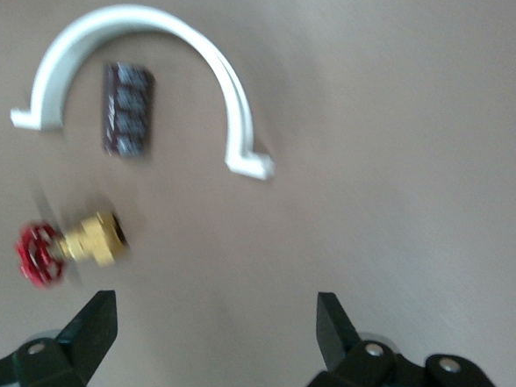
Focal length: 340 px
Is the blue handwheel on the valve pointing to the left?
It points left, but it's red, not blue.
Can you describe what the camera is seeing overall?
A few loose parts lie on a plain greyish-beige surface: a white curved piece, a dark printed cylinder, and a brass-coloured valve with a red handwheel. Two black gripper fingers reach in from the bottom edge, and neither is holding anything. The parts are all on the left side, and the right side of the surface is empty.
For the dark capacitor at (126,110), what's the left/right correction for the gripper?
Left by 6.6 centimetres.
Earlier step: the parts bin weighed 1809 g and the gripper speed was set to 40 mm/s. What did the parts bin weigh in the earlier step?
1809 g
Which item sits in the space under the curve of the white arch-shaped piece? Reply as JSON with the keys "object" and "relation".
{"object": "dark cylinder with pale printing", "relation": "inside the curve of the white arch-shaped piece"}
